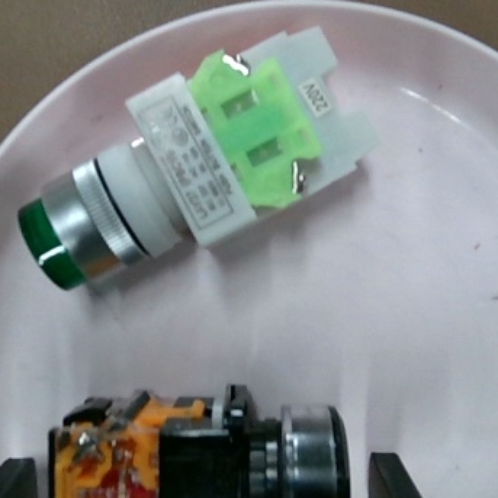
Is the green switch at (201, 169) inside 1.5 inches of the manipulator's finger tips?
Answer: No.
